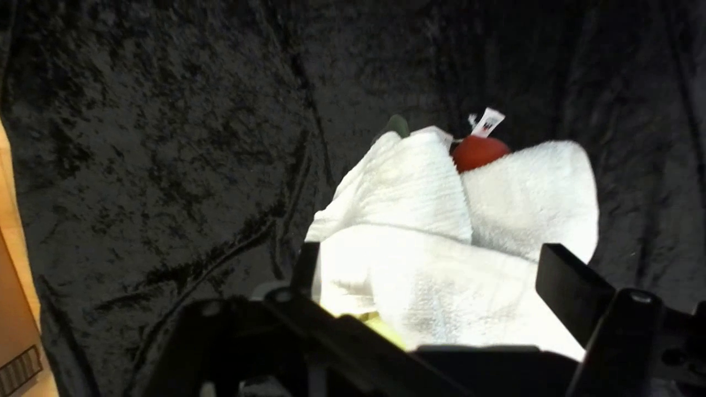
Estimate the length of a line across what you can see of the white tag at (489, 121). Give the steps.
Actual span ~ 2.6 cm
Edges: (480, 136), (496, 111)
Span in the image = sqrt((496 - 480)**2 + (136 - 111)**2) = 30 px
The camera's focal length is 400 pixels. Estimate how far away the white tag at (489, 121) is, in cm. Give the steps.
Depth = focal length * actual span / span in the image = 400 * 2.6 / 30 = 34.7 cm
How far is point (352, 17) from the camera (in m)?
0.380
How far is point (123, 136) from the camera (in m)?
0.440
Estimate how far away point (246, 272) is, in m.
0.461
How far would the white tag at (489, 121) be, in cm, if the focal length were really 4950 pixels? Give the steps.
Depth = focal length * actual span / span in the image = 4950 * 2.6 / 30 = 429.0 cm
